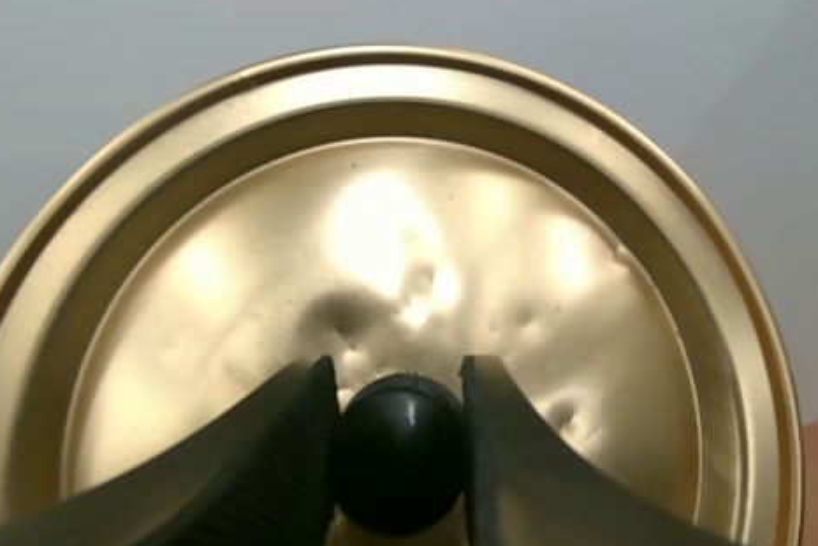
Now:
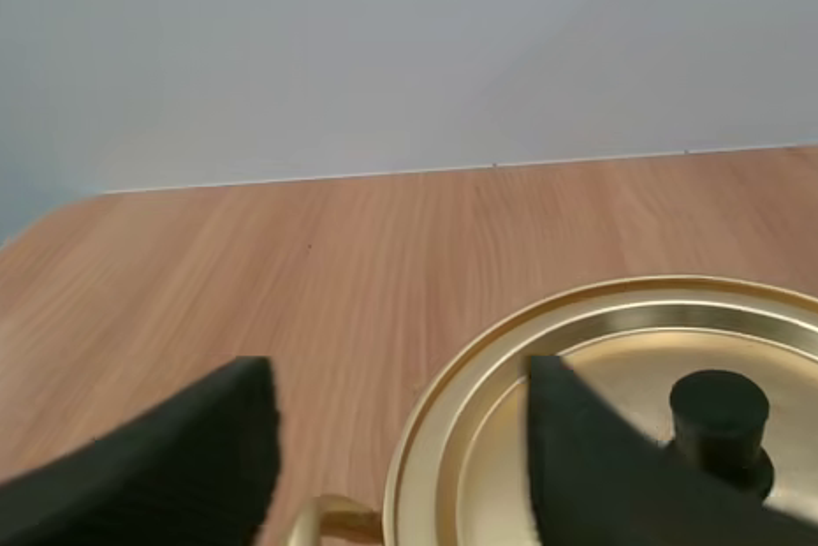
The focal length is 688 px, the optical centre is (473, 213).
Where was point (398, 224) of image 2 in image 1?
out of view
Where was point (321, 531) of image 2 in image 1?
out of view
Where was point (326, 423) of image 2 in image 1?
out of view
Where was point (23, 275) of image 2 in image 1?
out of view
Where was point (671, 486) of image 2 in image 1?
on the gripper
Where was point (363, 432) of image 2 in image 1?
out of view
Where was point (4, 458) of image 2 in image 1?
out of view
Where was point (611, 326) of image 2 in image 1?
out of view
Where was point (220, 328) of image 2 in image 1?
out of view
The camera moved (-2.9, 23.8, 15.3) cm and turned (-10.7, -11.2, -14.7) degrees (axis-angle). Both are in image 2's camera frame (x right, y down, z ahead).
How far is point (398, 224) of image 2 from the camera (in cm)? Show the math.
In image 1: out of view, so can't triangulate
Depth by eye ≈ 44.0 cm
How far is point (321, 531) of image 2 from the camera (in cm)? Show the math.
In image 1: out of view, so can't triangulate
Depth by eye ≈ 16.1 cm
